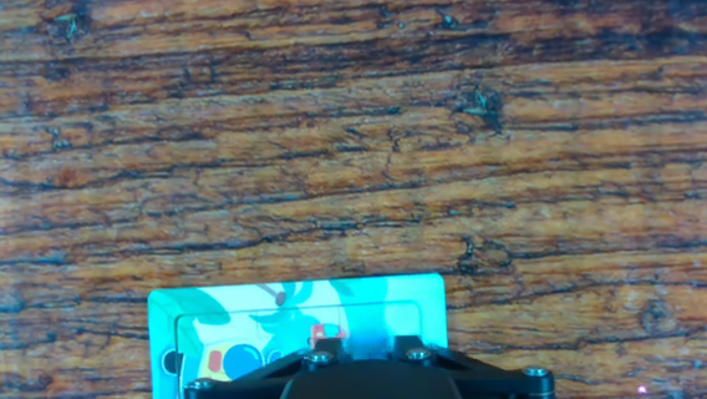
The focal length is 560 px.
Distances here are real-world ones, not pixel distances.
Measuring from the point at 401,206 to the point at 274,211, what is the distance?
0.066m

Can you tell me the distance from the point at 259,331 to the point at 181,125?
113 millimetres

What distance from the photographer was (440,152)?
288mm

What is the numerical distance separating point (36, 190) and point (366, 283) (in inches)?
7.00

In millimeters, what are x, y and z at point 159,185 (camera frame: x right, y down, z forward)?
(-100, -7, 296)

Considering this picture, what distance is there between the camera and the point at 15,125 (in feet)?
0.984

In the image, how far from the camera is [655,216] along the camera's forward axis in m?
0.281

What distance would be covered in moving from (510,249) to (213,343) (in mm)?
159

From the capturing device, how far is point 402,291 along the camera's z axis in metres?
0.284

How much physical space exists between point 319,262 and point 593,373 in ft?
0.491

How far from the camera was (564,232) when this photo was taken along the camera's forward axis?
28.4 cm

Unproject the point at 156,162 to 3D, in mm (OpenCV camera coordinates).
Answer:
(-102, -19, 296)

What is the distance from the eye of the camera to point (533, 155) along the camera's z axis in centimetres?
28.6

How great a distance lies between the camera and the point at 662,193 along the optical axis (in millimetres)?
282

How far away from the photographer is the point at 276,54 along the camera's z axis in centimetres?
29.4

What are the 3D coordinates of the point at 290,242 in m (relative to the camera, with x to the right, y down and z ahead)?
(-0.032, 0.022, 0.291)

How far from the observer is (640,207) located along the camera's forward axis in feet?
0.924

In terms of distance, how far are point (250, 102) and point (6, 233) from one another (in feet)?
0.471
